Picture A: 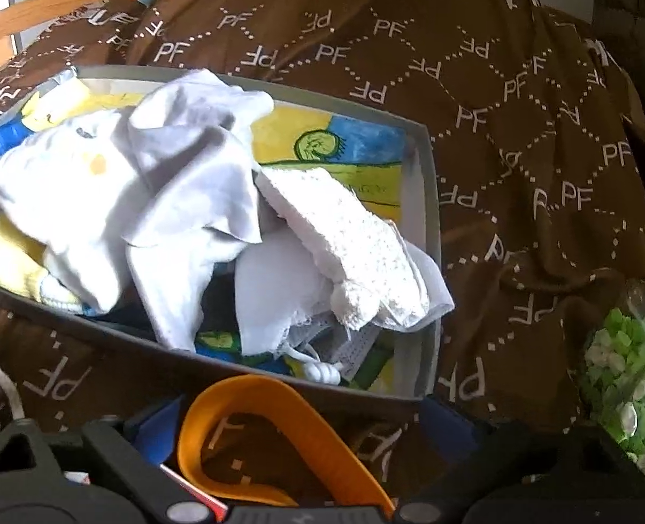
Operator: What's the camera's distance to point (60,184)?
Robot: 14.1 cm
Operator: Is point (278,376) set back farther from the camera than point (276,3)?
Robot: No
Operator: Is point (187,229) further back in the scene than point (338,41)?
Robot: No
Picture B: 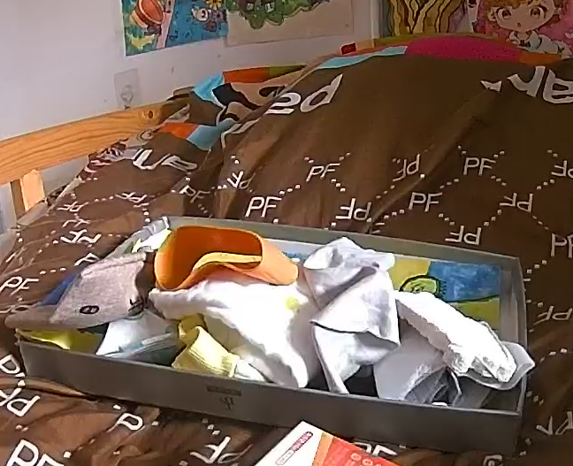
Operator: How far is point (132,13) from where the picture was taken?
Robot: 136.6 cm
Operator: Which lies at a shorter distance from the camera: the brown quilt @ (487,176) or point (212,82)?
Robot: The brown quilt @ (487,176)
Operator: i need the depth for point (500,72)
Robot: 78.1 cm
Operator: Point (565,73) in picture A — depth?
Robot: 33.2 cm
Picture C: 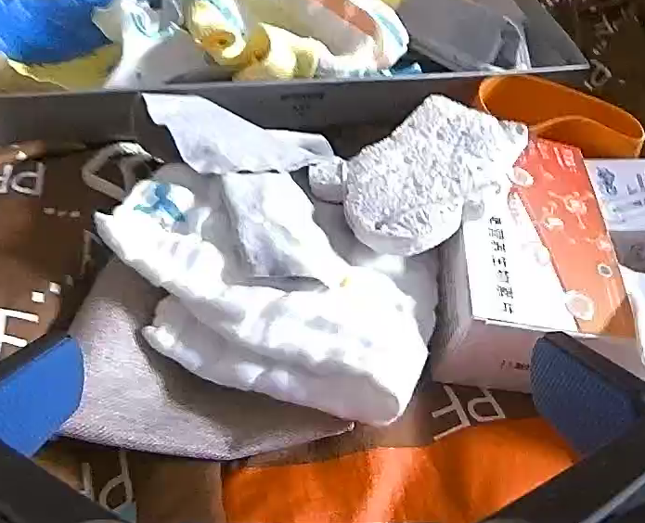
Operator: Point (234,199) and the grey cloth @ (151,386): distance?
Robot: 7.6 cm
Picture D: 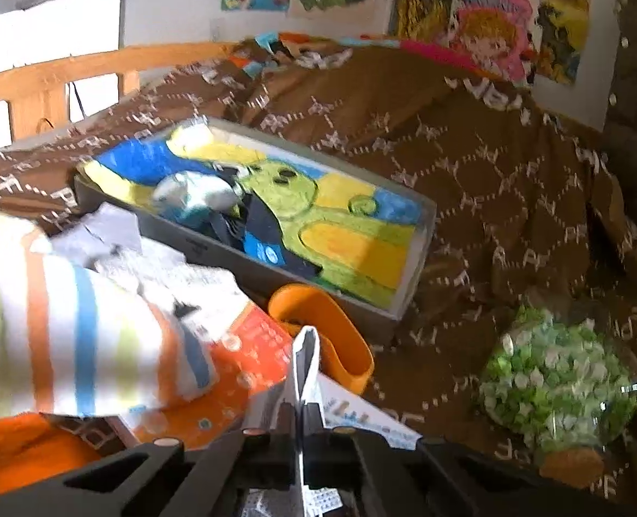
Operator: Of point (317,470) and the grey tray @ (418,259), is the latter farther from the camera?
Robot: Yes
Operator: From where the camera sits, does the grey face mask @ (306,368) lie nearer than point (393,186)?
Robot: Yes
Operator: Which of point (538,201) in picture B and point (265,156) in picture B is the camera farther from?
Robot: Point (265,156) in picture B
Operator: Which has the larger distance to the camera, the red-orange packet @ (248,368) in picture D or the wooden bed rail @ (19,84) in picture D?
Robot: The wooden bed rail
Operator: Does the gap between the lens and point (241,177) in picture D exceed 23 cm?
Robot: Yes
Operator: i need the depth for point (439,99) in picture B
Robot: 76.0 cm
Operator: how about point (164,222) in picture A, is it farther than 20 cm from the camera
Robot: No
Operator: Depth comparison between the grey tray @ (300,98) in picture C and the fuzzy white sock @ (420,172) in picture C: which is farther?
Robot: The grey tray
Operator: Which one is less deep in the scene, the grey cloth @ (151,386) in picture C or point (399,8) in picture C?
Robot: The grey cloth @ (151,386) in picture C
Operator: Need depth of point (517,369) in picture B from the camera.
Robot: 38.7 cm
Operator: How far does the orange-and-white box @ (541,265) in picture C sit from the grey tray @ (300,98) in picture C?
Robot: 15.4 cm
